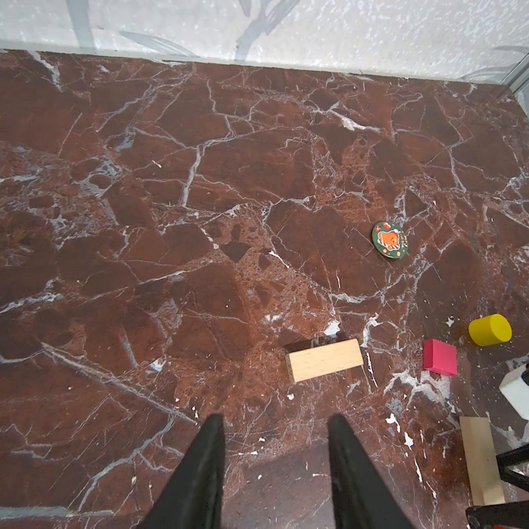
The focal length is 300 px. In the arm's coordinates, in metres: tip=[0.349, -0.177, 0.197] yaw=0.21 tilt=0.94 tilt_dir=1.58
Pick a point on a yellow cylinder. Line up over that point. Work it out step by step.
Yellow cylinder: at (489, 329)
Going straight down, the gripper lands at: (220, 425)
Gap right in the image ~ 0.293 m
Gap up in the image ~ 0.088 m
Image right, in the arm's axes = (cos(yaw), sin(yaw)) = (cos(0.21), sin(0.21)) = (0.978, 0.208)
Image up, in the arm's axes = (-sin(yaw), cos(yaw)) = (-0.208, 0.978)
Move = gap right * image right + gap up * image up = 0.293 * (0.978, 0.208) + 0.088 * (-0.208, 0.978) = (0.268, 0.147) m
Goal = tip + move = (0.349, -0.177) + (0.268, 0.147) = (0.617, -0.030) m
Length of the move = sqrt(0.268**2 + 0.147**2) = 0.306 m
Lined up before moving (within 0.02 m)? 0.306 >= 0.02, so no
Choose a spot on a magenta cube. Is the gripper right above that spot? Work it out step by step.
Magenta cube: at (439, 353)
Going straight down, the gripper lands at: (220, 425)
Gap right in the image ~ 0.229 m
Gap up in the image ~ 0.063 m
Image right, in the arm's axes = (cos(yaw), sin(yaw)) = (cos(0.21), sin(0.21)) = (0.978, 0.208)
Image up, in the arm's axes = (-sin(yaw), cos(yaw)) = (-0.208, 0.978)
Move = gap right * image right + gap up * image up = 0.229 * (0.978, 0.208) + 0.063 * (-0.208, 0.978) = (0.211, 0.109) m
Goal = tip + move = (0.349, -0.177) + (0.211, 0.109) = (0.560, -0.068) m
Length of the move = sqrt(0.211**2 + 0.109**2) = 0.237 m
Lined up (within 0.02 m)? 0.237 >= 0.02, so no
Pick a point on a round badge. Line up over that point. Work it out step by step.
Round badge: at (389, 237)
Going straight down, the gripper lands at: (220, 425)
Gap right in the image ~ 0.194 m
Gap up in the image ~ 0.195 m
Image right, in the arm's axes = (cos(yaw), sin(yaw)) = (cos(0.21), sin(0.21)) = (0.978, 0.208)
Image up, in the arm's axes = (-sin(yaw), cos(yaw)) = (-0.208, 0.978)
Move = gap right * image right + gap up * image up = 0.194 * (0.978, 0.208) + 0.195 * (-0.208, 0.978) = (0.149, 0.231) m
Goal = tip + move = (0.349, -0.177) + (0.149, 0.231) = (0.498, 0.054) m
Length of the move = sqrt(0.149**2 + 0.231**2) = 0.275 m
Lined up before moving (within 0.02 m)? 0.275 >= 0.02, so no
